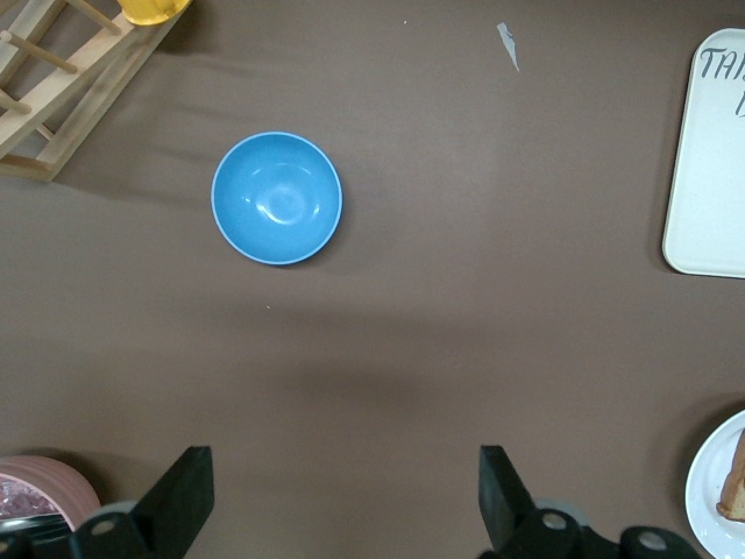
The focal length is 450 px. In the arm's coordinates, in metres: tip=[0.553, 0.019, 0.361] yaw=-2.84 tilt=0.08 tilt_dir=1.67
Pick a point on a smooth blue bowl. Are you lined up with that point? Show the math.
Smooth blue bowl: at (275, 183)
Going straight down, the gripper lands at: (372, 287)
Gap right in the image ≈ -0.103 m
Gap up in the image ≈ 0.120 m
Image right, in the arm's axes = (cos(yaw), sin(yaw)) = (cos(-2.84), sin(-2.84)) = (-0.955, -0.297)
Image up, in the arm's axes = (-sin(yaw), cos(yaw)) = (0.297, -0.955)
Move = gap right × image right + gap up × image up = -0.103 × (-0.955, -0.297) + 0.120 × (0.297, -0.955) = (0.134, -0.084) m
New position = tip + move = (0.553, 0.019) + (0.134, -0.084) = (0.687, -0.065) m
Length of the move = √(0.134² + (-0.084)²) = 0.158 m
Lined up (within 0.02 m)? 0.158 ≥ 0.02, so no
